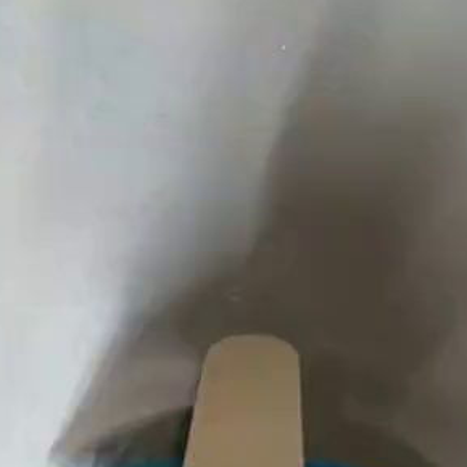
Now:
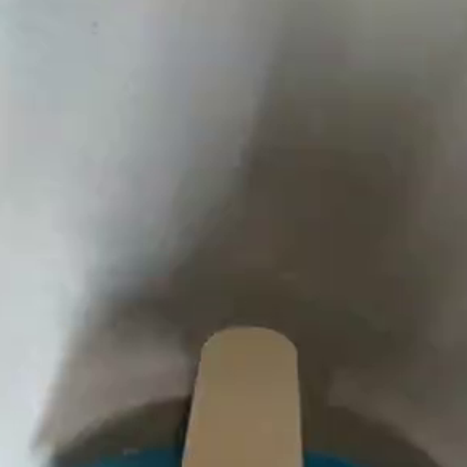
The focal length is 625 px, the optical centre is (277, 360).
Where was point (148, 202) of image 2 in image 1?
[175, 227]
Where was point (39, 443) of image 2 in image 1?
[57, 451]
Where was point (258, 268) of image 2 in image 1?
[274, 290]
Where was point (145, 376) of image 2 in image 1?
[163, 389]
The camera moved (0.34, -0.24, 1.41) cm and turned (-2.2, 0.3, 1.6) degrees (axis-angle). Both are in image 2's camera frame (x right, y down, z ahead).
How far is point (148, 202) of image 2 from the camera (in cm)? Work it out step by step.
Same point in image 1: (175, 227)
Lens distortion: small
Corrected for the turn = (175, 227) rotated by (2.2, -0.3, -1.6) degrees = (167, 205)
Shift in x = 167 − 148 = 19 px
Pixels from centre = 167 − 277 = -110 px
Depth = (focal length × move right − pixels from centre × move ahead) ÷ shift = (625 × 0.34 − (-110) × 1.41) ÷ 19 = (212.5 − (-155.1)) ÷ 19 = 367.6 ÷ 19 = 19.3 cm
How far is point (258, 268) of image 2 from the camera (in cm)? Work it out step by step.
Same point in image 1: (274, 290)
Lens distortion: small
Corrected for the turn = (274, 290) rotated by (2.2, -0.3, -1.6) degrees = (268, 266)
Shift in x = 268 − 258 = 10 px
Pixels from centre = 268 − 277 = -9 px
Depth = (focal length × move right − pixels from centre × move ahead) ÷ shift = (625 × 0.34 − (-9) × 1.41) ÷ 10 = (212.5 − (-12.69)) ÷ 10 = 225.19 ÷ 10 = 22.5 cm
